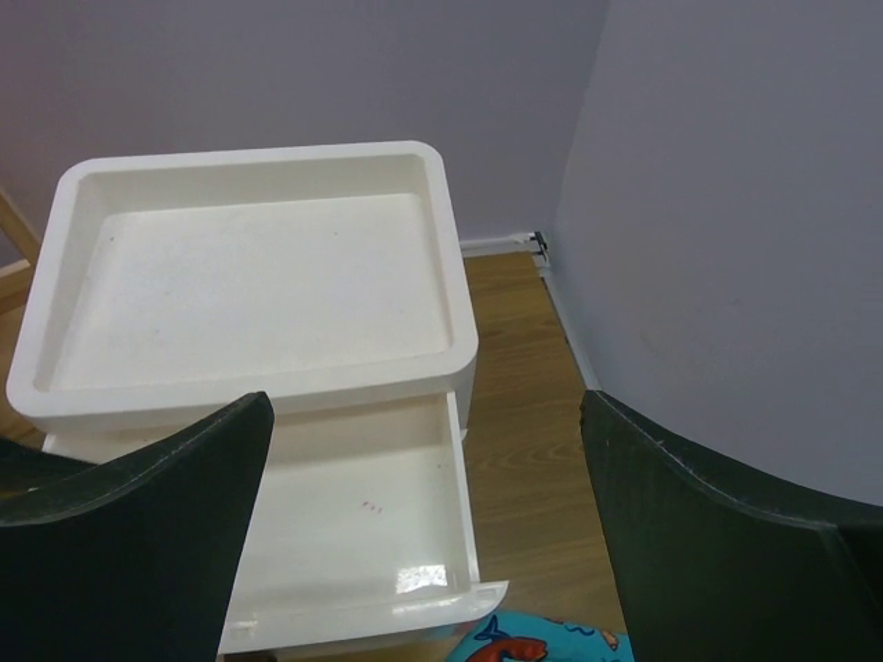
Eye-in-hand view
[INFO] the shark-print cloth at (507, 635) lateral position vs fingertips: 2.2 inches to the right
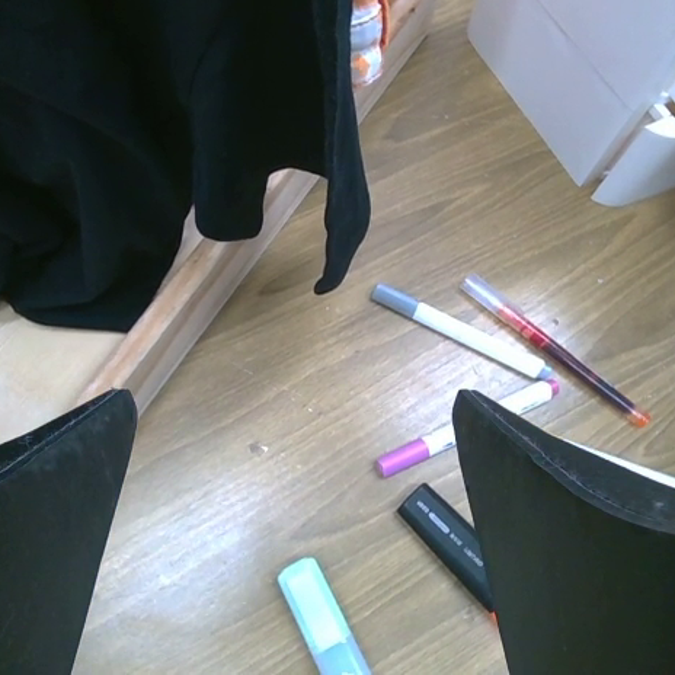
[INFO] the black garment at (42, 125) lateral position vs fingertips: 4.1 inches to the left
